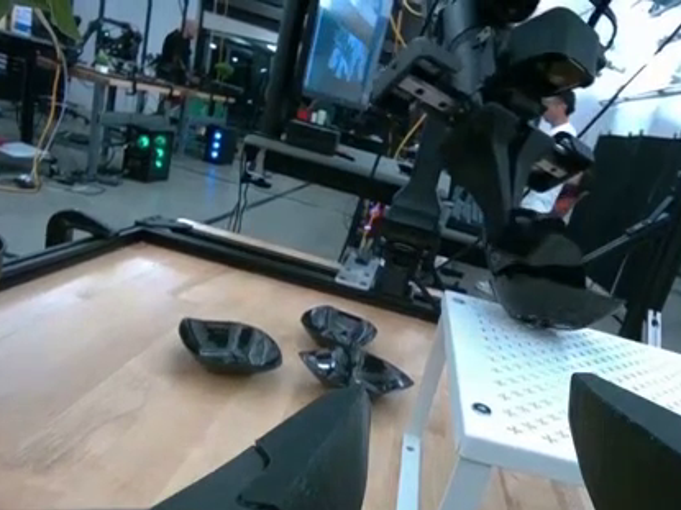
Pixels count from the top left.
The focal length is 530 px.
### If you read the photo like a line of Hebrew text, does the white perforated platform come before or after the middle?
before

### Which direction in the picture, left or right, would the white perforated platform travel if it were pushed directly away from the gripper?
right

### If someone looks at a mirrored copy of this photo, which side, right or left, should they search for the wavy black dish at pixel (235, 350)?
right

